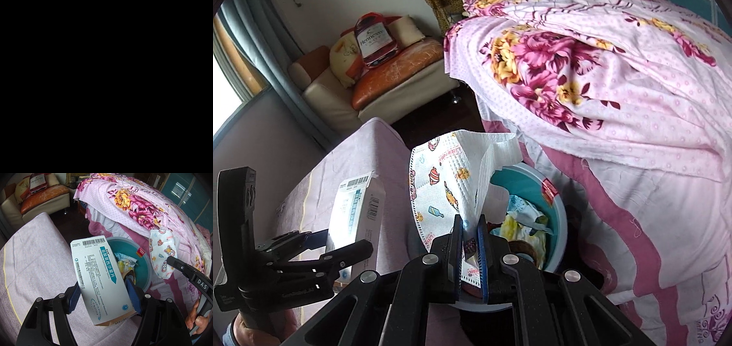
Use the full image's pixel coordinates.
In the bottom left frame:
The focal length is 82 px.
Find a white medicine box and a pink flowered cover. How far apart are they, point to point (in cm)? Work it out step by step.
White medicine box: pixel (99, 278), depth ≈ 10.1 cm
Pink flowered cover: pixel (139, 202), depth ≈ 26.6 cm
Offset across the image ≈ 31.6 cm
Depth offset = 26.6 − 10.1 = 16.5 cm
Total distance = √(offset across the image² + depth offset²) = √(31.6² + 16.5²) = 35.6 cm
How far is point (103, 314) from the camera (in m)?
0.084
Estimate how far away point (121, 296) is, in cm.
9.7
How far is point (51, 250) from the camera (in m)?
0.181
